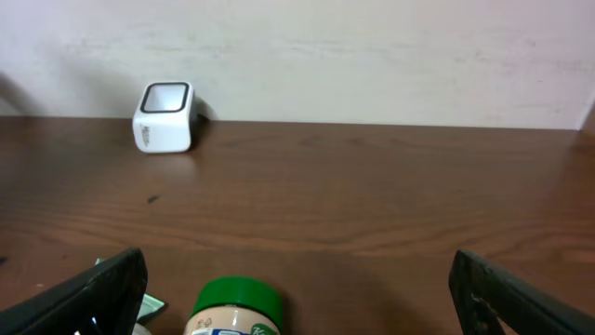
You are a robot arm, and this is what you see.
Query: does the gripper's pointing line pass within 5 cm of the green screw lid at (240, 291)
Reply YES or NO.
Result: NO.
